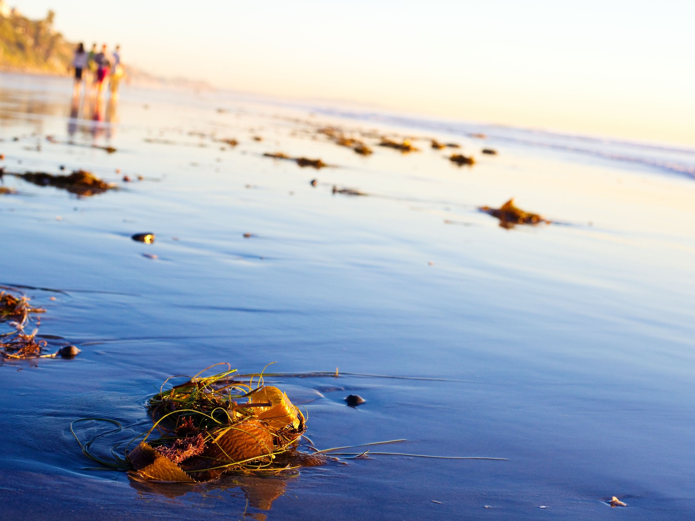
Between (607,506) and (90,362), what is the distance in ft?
7.92

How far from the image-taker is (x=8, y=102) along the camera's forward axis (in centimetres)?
1902

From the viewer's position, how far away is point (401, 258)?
256 inches

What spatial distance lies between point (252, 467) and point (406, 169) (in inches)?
524

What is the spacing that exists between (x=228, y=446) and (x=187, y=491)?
264 mm

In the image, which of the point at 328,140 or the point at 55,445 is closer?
the point at 55,445

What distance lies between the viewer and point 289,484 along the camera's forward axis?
2.39 meters

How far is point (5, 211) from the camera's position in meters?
6.28

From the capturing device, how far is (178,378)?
320 cm

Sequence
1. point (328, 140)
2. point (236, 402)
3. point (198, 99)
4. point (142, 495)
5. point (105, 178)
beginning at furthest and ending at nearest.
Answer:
point (198, 99), point (328, 140), point (105, 178), point (236, 402), point (142, 495)

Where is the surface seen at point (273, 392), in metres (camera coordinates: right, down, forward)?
(-0.30, 0.54, 2.71)

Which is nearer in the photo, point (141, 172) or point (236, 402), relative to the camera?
point (236, 402)

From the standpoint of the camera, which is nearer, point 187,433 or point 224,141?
point 187,433

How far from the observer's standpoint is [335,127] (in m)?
32.8

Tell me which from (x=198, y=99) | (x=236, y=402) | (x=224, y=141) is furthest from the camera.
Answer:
(x=198, y=99)

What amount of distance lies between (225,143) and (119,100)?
58.8 feet

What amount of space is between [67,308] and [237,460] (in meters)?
2.01

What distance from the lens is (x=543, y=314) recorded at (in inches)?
201

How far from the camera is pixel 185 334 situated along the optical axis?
3798 millimetres

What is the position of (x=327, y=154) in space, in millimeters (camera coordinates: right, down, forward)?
(-489, -2664, 16528)

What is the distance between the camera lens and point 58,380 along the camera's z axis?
9.76 feet

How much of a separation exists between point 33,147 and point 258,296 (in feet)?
24.3

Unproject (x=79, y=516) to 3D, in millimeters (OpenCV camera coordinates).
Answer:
(-820, 784, 2030)
